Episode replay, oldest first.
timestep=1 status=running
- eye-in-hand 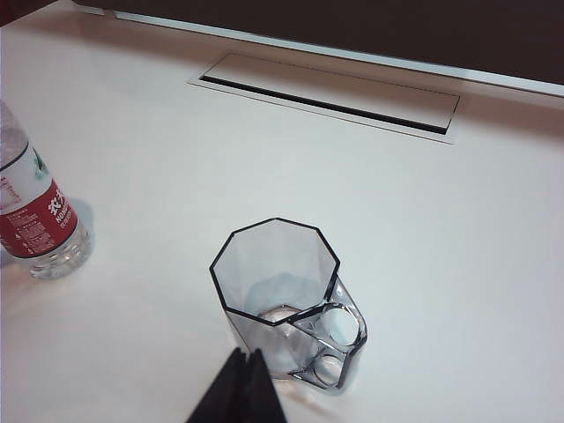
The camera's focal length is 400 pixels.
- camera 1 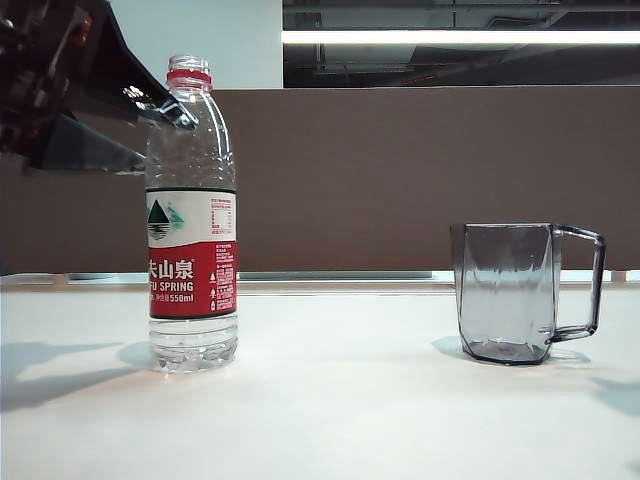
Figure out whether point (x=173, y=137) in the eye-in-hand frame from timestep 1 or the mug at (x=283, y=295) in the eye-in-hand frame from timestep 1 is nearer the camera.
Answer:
mug at (x=283, y=295) in the eye-in-hand frame from timestep 1
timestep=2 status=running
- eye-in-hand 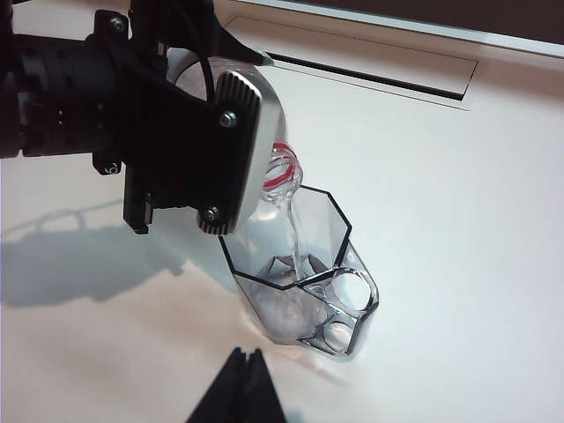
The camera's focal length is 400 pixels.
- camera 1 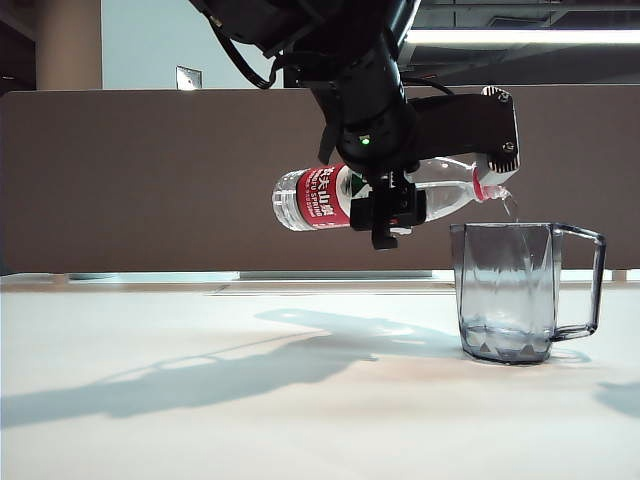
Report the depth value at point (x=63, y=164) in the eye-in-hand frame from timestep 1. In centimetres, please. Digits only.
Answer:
49.6
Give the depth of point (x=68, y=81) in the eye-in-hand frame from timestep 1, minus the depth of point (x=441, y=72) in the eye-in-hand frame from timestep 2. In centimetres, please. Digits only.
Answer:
12.1
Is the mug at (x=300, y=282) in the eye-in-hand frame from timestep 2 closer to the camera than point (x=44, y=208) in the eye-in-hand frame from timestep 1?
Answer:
yes
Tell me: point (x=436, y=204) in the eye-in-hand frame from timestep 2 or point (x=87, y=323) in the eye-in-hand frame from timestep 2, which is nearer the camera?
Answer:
point (x=87, y=323) in the eye-in-hand frame from timestep 2
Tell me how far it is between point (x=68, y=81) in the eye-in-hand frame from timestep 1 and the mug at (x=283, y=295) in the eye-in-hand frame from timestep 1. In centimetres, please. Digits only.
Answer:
53.8
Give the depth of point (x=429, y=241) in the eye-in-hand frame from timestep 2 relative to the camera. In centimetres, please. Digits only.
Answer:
35.3
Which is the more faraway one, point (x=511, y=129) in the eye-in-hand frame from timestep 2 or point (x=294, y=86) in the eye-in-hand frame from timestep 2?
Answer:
point (x=294, y=86) in the eye-in-hand frame from timestep 2
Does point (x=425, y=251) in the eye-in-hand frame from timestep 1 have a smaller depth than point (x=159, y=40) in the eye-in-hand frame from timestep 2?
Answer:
no
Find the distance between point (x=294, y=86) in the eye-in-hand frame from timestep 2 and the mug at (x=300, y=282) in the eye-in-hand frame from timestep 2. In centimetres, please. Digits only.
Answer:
36.0
